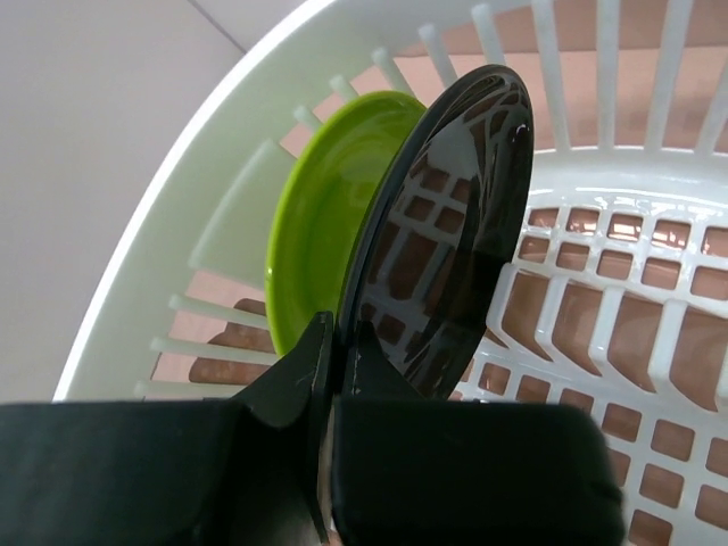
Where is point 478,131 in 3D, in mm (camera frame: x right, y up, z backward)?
(41, 52, -160)

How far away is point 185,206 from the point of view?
20.1 cm

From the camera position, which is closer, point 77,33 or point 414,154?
point 414,154

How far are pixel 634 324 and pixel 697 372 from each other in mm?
31

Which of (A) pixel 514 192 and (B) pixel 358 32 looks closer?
(B) pixel 358 32

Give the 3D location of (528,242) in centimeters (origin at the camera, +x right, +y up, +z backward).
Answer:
(9.9, 2.1, -26.8)

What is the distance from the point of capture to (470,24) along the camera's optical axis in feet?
0.590

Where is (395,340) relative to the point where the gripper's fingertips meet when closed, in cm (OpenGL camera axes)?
(1.8, -0.7, -1.6)

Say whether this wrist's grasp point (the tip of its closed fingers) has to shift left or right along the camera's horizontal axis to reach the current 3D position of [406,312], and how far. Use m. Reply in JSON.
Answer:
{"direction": "right", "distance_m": 0.022}

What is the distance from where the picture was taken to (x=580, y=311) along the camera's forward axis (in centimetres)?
21.3

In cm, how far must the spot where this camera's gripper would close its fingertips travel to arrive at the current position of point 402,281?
2.6

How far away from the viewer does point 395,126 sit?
0.199 metres

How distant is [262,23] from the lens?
384 millimetres

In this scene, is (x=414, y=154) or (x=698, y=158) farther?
(x=698, y=158)

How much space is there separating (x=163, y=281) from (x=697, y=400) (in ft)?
0.826

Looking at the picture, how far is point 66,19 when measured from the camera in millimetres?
315

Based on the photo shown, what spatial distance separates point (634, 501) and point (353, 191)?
19.7cm

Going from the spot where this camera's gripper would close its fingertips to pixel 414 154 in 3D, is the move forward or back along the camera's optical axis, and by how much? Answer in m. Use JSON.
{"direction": "back", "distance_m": 0.034}

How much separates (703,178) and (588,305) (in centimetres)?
8.8

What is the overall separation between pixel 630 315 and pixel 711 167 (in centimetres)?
8.2

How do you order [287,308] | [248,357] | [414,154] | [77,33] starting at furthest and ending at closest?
[77,33]
[248,357]
[287,308]
[414,154]

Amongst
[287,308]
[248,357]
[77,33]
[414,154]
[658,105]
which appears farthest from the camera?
[77,33]

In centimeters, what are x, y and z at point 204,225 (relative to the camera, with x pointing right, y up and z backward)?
(-7.6, 2.4, -21.1)

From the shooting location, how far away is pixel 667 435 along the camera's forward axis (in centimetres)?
21.2

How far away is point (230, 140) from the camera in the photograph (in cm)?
19.8

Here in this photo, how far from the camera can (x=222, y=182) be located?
0.206 metres

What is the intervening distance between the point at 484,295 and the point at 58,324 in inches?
13.11
